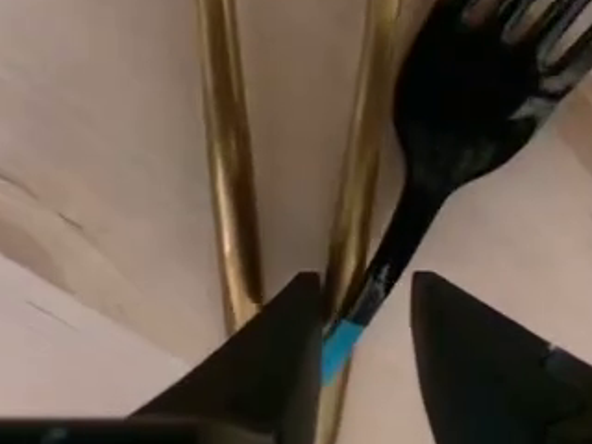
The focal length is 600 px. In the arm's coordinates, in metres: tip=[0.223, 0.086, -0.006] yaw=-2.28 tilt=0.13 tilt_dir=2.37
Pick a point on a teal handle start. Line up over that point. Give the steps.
Teal handle start: pixel (341, 346)
Spot straight below the gripper: (373, 283)
Gap right in the picture ≈ -0.006 m
Gap up in the picture ≈ -0.014 m
Picture right, in the arm's axes = (cos(yaw), sin(yaw)) = (cos(-2.28), sin(-2.28)) = (-0.651, -0.759)
Picture up, in the arm's axes = (-sin(yaw), cos(yaw)) = (0.759, -0.651)
Move = gap right * picture right + gap up * picture up = -0.006 * (-0.651, -0.759) + (-0.014) * (0.759, -0.651) = (-0.007, 0.014) m
New position = tip + move = (0.223, 0.086) + (-0.007, 0.014) = (0.216, 0.100) m
Distance to move = sqrt((-0.007)^2 + 0.014^2) = 0.016 m
Lined up before the move (within 0.02 m)? 0.016 < 0.02, so yes
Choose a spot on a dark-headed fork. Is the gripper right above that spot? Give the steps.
Dark-headed fork: pixel (470, 76)
Spot straight below the gripper: (373, 283)
Gap right in the picture ≈ 0.013 m
Gap up in the picture ≈ 0.040 m
Picture right, in the arm's axes = (cos(yaw), sin(yaw)) = (cos(-2.28), sin(-2.28)) = (-0.651, -0.759)
Picture up, in the arm's axes = (-sin(yaw), cos(yaw)) = (0.759, -0.651)
Move = gap right * picture right + gap up * picture up = 0.013 * (-0.651, -0.759) + 0.040 * (0.759, -0.651) = (0.022, -0.036) m
New position = tip + move = (0.223, 0.086) + (0.022, -0.036) = (0.245, 0.050) m
Distance to move = sqrt(0.022^2 + (-0.036)^2) = 0.042 m
Lined up (within 0.02 m)? 0.042 >= 0.02, so no
